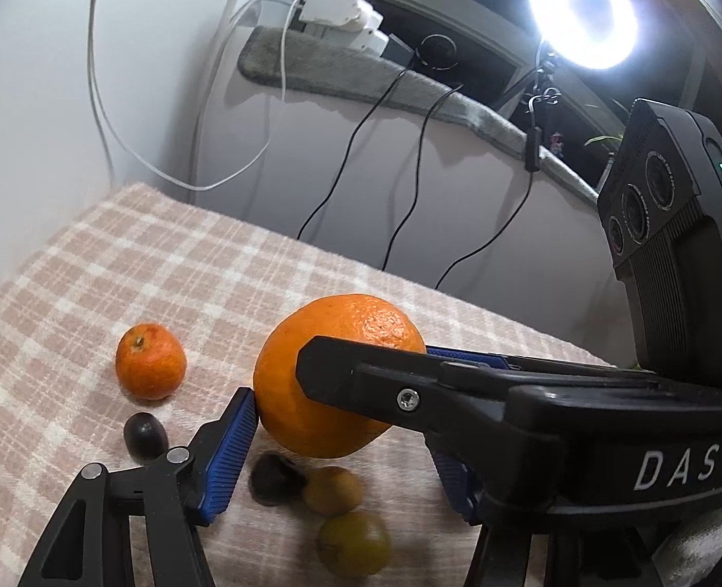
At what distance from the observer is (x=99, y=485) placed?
0.153 ft

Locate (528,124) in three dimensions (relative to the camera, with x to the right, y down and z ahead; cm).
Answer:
(24.7, -24.9, 36.8)

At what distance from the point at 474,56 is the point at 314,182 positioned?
975 mm

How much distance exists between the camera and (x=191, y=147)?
391 mm

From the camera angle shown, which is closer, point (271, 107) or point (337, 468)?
point (337, 468)

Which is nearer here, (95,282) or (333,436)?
(333,436)

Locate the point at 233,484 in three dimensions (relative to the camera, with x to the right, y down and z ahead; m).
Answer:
(-0.037, 0.056, 0.075)

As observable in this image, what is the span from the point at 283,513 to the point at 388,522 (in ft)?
0.18

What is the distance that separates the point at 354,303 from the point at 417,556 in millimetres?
137

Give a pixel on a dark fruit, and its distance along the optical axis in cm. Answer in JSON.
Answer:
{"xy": [145, 437], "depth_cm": 10.1}

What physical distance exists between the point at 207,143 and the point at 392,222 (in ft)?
1.00

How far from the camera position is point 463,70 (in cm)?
92.2

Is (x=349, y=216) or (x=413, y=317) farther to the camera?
(x=349, y=216)

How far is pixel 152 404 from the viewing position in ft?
0.42

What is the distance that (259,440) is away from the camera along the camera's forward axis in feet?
0.47

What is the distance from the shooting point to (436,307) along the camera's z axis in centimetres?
29.7

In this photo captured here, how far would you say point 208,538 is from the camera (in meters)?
0.09

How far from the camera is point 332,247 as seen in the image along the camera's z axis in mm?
504

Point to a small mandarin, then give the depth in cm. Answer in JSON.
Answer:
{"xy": [150, 362], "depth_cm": 12.1}
